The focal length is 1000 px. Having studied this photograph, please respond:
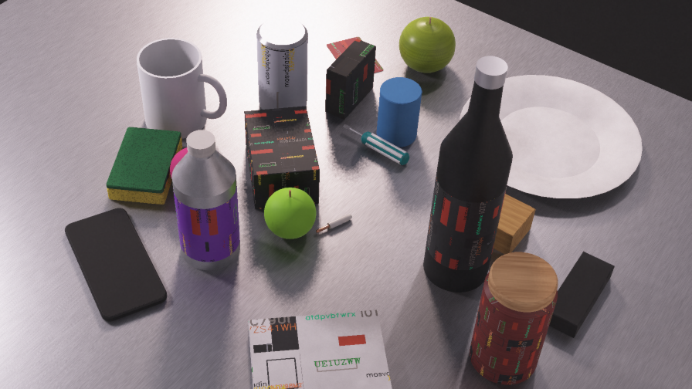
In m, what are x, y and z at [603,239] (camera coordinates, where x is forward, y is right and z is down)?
(1.210, 0.313, 0.055)

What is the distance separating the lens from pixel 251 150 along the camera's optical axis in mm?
1208

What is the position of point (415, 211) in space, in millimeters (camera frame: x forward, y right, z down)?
(1230, 85, 21)

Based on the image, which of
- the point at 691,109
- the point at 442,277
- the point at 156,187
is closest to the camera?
the point at 442,277

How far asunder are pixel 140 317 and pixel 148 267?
6.6 cm

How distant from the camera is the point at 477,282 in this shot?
114.1 cm

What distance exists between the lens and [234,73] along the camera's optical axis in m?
1.403

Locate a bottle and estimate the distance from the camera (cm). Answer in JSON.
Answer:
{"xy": [469, 187], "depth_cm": 102.1}

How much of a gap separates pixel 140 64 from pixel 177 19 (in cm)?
23.7

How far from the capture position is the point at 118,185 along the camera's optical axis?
3.955ft

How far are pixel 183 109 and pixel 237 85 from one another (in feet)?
0.440

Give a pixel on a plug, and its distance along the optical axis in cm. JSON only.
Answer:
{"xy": [335, 222], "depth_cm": 120.2}

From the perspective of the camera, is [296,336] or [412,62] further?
[412,62]

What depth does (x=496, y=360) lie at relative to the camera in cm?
102.7

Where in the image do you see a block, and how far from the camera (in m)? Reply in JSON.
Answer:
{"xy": [580, 293], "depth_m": 1.120}

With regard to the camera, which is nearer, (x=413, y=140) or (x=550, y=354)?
(x=550, y=354)

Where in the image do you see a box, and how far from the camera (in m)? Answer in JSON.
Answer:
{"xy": [280, 153], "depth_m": 1.207}

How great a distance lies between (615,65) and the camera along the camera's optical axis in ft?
9.224

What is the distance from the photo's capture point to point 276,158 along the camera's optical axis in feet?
3.938

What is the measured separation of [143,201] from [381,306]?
325 millimetres

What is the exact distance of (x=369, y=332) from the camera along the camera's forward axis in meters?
1.083
